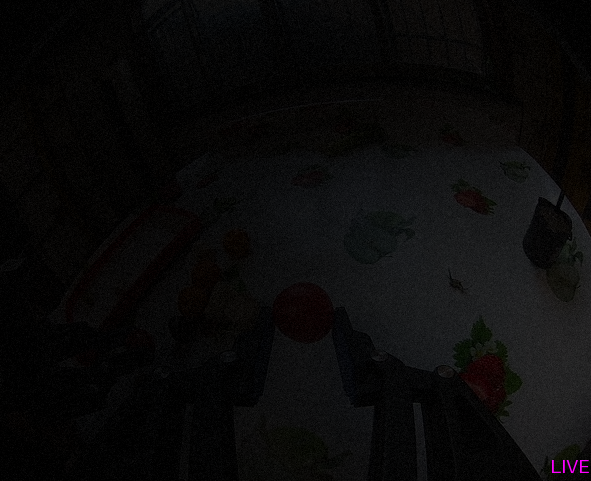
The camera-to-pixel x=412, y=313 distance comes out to 17.7 cm.
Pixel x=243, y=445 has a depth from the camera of 12.7 cm.
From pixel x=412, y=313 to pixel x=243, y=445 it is 17.9 cm.
